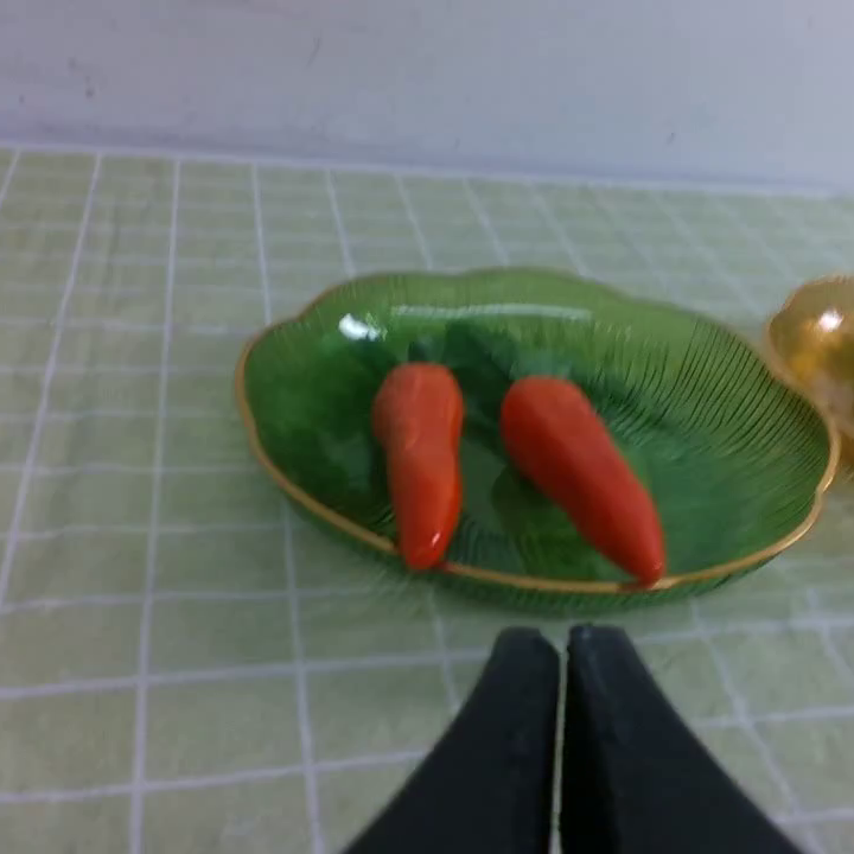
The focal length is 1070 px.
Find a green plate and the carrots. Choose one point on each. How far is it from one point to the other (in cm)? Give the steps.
Green plate: pixel (730, 440), depth: about 49.2 cm
Carrots: pixel (420, 461), depth: about 37.3 cm
Offset across the image: about 12.9 cm
Depth offset = 49.2 - 37.3 = 11.9 cm
Total distance = sqrt(offset across the image^2 + depth offset^2) = sqrt(12.9^2 + 11.9^2) = 17.6 cm
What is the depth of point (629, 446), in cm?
48.9
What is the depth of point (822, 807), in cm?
33.3
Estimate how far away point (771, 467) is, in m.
0.466
